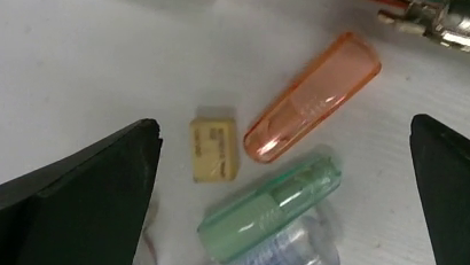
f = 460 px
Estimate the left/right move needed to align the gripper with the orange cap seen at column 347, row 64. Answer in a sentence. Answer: The horizontal offset in the image from the tool tip to the orange cap is 0.029 m to the right.
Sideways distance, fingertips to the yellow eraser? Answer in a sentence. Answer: Measured left/right from the fingertips, the yellow eraser sits 0.039 m to the left.
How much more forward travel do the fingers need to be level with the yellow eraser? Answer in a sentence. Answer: Counting only the direction the gripper points, the yellow eraser is ahead of the jaw tips by 0.038 m.
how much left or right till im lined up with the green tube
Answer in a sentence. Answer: The left-right offset of the green tube with respect to the end effector is 0.019 m to the left.
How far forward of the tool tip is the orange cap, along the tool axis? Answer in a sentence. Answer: The remaining forward travel before the fingers are even with the orange cap is 0.064 m.
